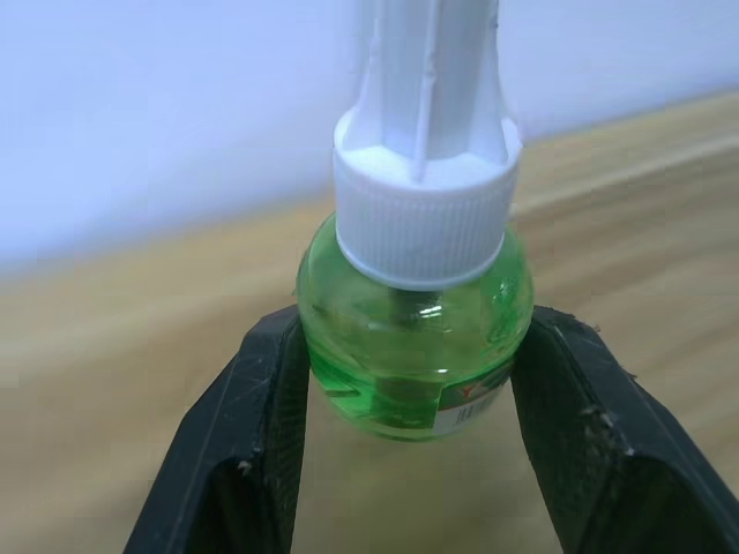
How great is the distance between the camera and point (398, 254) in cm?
6.3

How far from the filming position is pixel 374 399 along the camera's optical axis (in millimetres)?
78

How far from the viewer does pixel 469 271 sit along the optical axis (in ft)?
0.216

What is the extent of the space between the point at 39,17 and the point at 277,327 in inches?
5.99

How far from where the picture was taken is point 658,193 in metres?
0.223

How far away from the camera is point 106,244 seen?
207mm

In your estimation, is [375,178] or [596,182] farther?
[596,182]

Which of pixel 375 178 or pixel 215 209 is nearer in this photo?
pixel 375 178

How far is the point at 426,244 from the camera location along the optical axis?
6.1 centimetres

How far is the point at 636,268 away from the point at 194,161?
0.630 ft

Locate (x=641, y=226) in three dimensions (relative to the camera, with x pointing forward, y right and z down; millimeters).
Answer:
(201, 122, -21)

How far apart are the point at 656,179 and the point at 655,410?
0.709 feet

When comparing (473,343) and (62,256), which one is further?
(62,256)

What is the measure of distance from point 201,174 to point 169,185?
15 millimetres

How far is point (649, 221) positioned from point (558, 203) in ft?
0.131

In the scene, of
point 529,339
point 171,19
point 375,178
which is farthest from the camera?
point 171,19

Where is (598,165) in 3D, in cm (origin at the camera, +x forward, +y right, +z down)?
(24.7, 12.7, -6.0)

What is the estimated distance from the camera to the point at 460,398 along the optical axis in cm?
7.8

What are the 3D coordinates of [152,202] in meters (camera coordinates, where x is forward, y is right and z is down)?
(0.207, -0.097, -0.033)

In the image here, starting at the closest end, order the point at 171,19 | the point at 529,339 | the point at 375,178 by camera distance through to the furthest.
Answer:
the point at 375,178
the point at 529,339
the point at 171,19

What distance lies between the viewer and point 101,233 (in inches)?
8.01

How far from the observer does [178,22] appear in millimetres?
172
